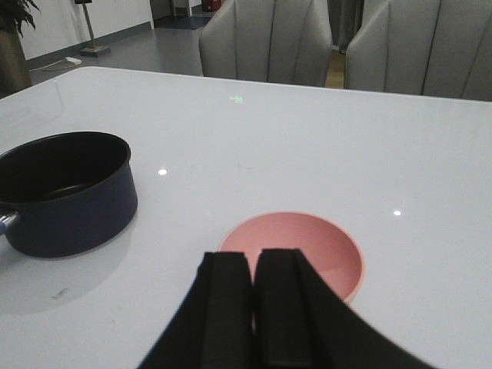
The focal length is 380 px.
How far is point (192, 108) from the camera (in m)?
0.82
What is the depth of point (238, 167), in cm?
59.8
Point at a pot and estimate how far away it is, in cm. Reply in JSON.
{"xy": [71, 196], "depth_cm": 39.6}
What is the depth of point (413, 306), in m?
0.37
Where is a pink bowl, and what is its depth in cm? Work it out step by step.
Position in the image: (330, 250)
Endpoints: (232, 230), (363, 268)
Span in pixels = √((363 - 232)² + (268 - 230)²) = 136 px
True span ≈ 13.0 cm
Depth = focal length × true span / span in pixels = 380 × 13.0 / 136 = 36.3 cm
